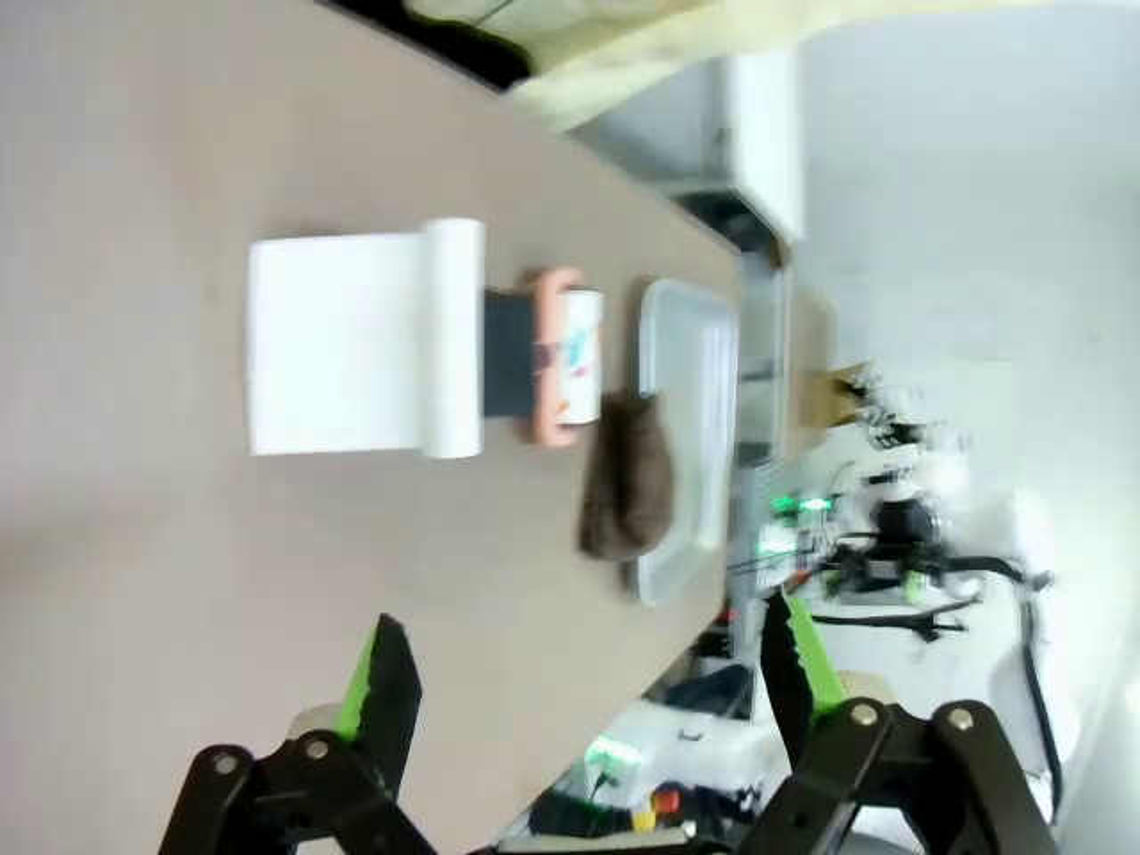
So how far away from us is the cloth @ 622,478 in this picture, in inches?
24.0 inches
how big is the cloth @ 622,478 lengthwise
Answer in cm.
16.5 centimeters
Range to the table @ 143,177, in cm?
21.5 centimeters
